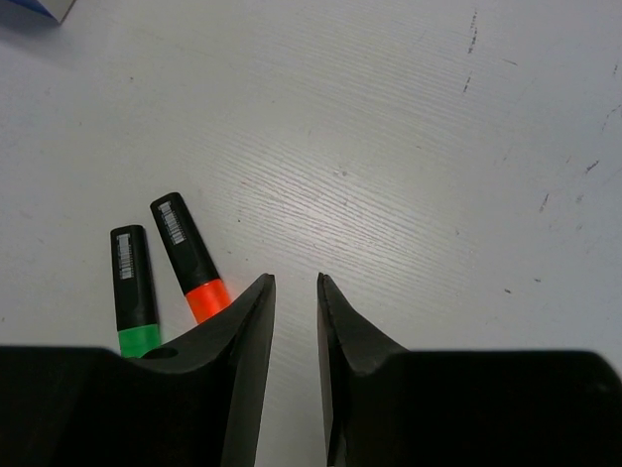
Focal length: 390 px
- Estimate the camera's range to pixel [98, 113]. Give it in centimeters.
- around 30.9 centimeters
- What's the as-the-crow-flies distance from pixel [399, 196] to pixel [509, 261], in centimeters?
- around 8.8 centimeters
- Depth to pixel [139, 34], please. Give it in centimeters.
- around 32.0 centimeters
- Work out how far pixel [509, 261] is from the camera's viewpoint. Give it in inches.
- around 10.5 inches
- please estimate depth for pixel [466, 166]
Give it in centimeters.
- around 28.1 centimeters
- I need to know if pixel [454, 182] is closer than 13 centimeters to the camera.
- nope
